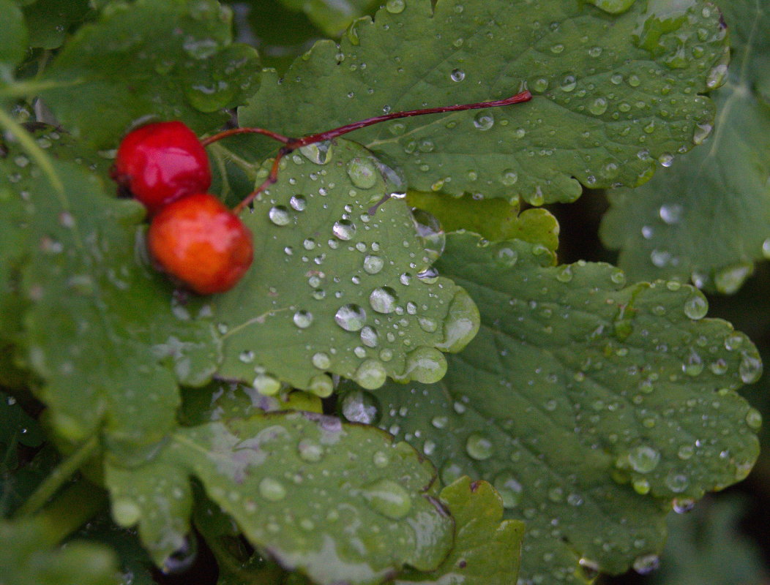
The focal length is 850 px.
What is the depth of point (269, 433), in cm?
8.2
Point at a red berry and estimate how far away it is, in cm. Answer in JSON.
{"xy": [201, 243], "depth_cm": 7.8}
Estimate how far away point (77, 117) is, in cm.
8.1
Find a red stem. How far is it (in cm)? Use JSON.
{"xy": [347, 129], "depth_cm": 9.5}
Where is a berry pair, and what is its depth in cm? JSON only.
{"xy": [182, 208], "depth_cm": 7.9}
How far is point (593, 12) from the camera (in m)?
0.097
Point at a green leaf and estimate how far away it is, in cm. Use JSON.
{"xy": [338, 283], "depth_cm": 8.8}
